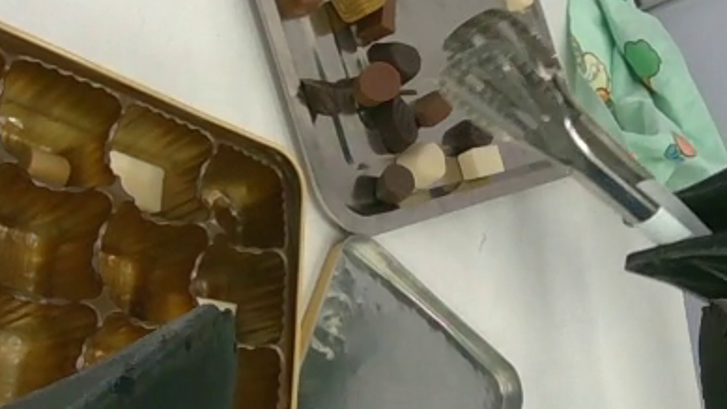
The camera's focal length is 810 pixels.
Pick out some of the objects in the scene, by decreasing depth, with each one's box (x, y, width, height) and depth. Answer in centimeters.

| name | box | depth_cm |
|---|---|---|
| white chocolate piece | [458, 144, 47, 37] | 57.9 |
| brown chocolate piece | [441, 120, 52, 35] | 57.8 |
| brown chocolate piece | [413, 92, 39, 35] | 54.3 |
| brown chocolate piece | [366, 41, 55, 43] | 53.0 |
| white chocolate piece | [396, 142, 51, 48] | 52.2 |
| brown chocolate piece | [353, 62, 47, 44] | 49.9 |
| white chocolate piece | [108, 151, 56, 62] | 32.9 |

